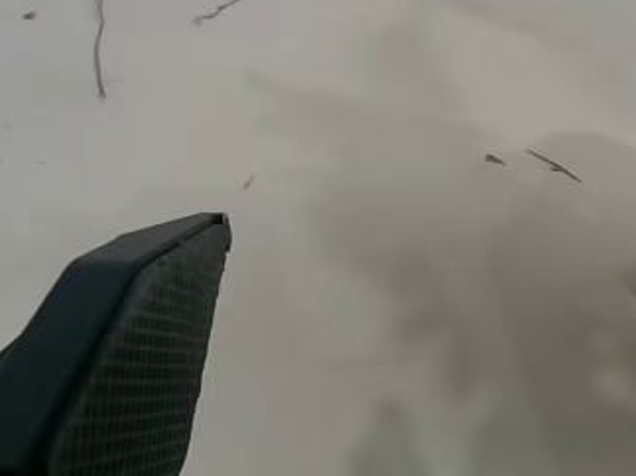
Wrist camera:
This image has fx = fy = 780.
Input: What distance is the spot at [46, 378] from the camera at, in millimetres?
Output: 68 millimetres
Input: Find the distance between the spot at [272, 254] and the camera. [millimetres]
Output: 276 millimetres
Input: The spot at [79, 299] — depth, in millimetres?
Output: 77 millimetres
Input: Along the viewing direction, how far away is the spot at [329, 71], in millimetres?
Output: 379 millimetres
